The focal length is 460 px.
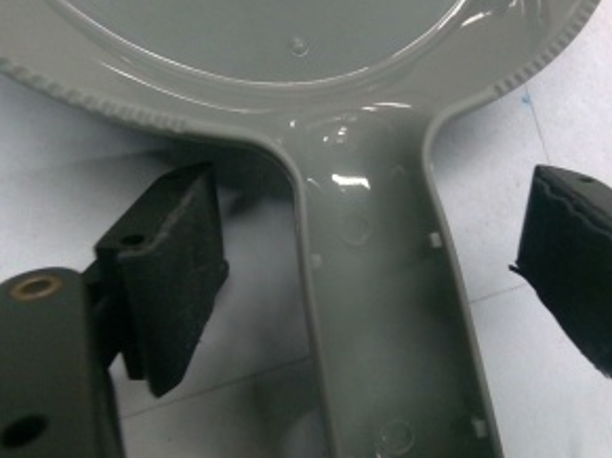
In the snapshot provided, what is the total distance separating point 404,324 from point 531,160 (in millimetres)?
67

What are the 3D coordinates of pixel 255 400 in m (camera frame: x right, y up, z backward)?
(-0.012, -0.040, -0.107)

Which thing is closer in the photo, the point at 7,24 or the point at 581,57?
the point at 7,24

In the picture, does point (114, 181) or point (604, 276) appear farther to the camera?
point (114, 181)

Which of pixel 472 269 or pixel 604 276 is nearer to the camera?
pixel 604 276

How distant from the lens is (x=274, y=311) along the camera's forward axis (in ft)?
0.360

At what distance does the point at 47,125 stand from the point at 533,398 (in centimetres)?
13.7

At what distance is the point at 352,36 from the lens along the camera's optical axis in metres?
0.120

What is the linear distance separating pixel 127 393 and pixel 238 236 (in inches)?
1.68

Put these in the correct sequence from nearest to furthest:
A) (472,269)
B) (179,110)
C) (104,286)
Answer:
(104,286), (179,110), (472,269)

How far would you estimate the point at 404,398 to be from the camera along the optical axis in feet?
0.278

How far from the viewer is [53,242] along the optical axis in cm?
10.6

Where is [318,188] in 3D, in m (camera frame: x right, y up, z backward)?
(0.003, 0.009, -0.096)

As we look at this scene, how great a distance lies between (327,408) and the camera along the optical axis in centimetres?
8.3

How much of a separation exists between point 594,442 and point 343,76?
0.119 metres

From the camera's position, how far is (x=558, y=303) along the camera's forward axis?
0.084 metres

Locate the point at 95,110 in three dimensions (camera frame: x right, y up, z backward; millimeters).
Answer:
(-35, 20, -80)

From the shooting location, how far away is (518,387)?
0.115 m

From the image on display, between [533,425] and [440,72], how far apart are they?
0.094 meters

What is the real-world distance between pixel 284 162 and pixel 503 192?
0.066m

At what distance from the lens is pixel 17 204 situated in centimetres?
10.6

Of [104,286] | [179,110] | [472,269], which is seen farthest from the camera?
[472,269]

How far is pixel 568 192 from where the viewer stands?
82mm
